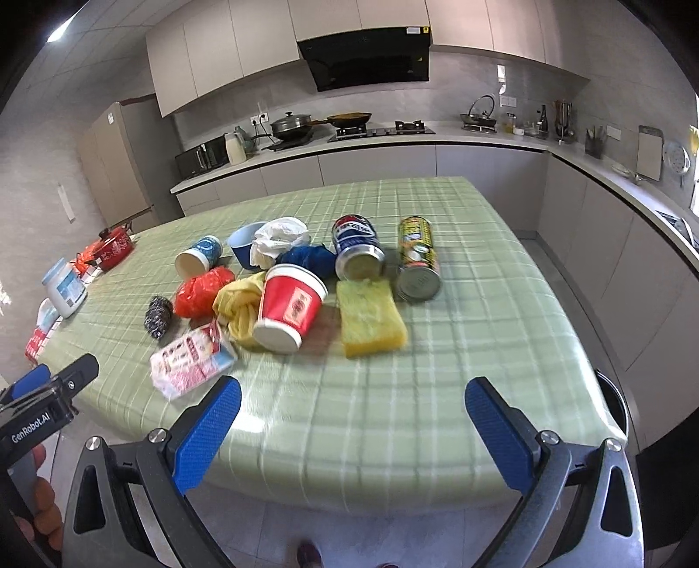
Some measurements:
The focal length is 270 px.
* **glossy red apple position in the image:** Glossy red apple not found
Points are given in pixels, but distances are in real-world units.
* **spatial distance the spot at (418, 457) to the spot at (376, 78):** 2.215 m
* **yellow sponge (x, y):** (371, 317)
